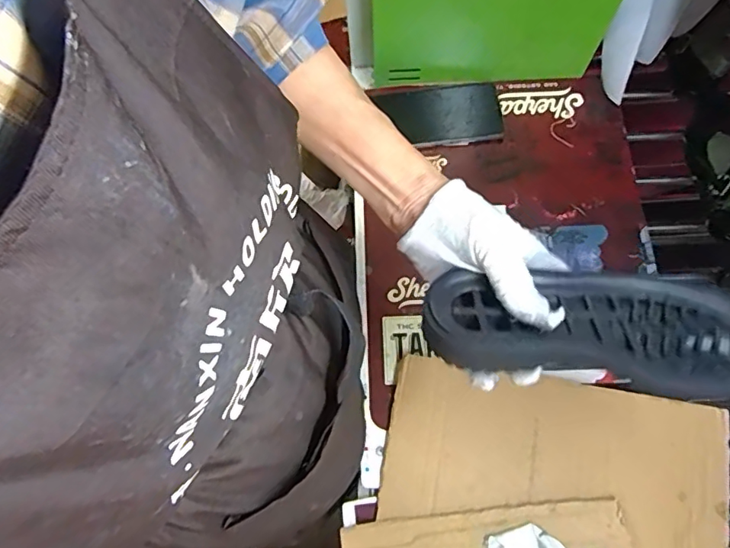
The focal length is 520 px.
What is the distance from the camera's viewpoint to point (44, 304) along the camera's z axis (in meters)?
0.14

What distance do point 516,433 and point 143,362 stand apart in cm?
42.5

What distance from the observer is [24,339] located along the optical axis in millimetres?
143

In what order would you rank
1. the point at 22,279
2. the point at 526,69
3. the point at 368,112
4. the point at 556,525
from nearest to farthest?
the point at 22,279, the point at 368,112, the point at 556,525, the point at 526,69

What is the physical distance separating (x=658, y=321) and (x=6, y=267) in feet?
1.10

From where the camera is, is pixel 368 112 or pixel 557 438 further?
pixel 557 438

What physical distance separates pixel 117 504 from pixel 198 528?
5.97 inches

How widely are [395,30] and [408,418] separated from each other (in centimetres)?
44.4

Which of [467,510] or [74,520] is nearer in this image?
[74,520]

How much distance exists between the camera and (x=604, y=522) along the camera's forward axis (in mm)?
472

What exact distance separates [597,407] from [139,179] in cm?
49.1

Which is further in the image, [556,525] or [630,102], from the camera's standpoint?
[630,102]

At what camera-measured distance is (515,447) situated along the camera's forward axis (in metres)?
0.50

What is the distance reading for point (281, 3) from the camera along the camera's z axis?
331mm

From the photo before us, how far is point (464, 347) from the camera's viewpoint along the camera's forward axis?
30.1 centimetres

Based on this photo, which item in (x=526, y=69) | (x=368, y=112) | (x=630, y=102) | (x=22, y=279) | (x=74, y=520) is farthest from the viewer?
(x=630, y=102)

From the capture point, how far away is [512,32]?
57.1 centimetres

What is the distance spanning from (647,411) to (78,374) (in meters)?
0.51

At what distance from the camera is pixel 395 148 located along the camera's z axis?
14.23 inches

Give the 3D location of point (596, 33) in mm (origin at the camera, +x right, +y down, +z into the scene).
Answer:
(249, -258, 559)

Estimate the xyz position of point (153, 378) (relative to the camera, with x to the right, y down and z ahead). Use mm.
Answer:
(-72, 36, 177)

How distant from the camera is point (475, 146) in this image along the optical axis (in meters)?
0.64

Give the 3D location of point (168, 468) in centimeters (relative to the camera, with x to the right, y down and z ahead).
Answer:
(-8.2, 8.2, 21.8)
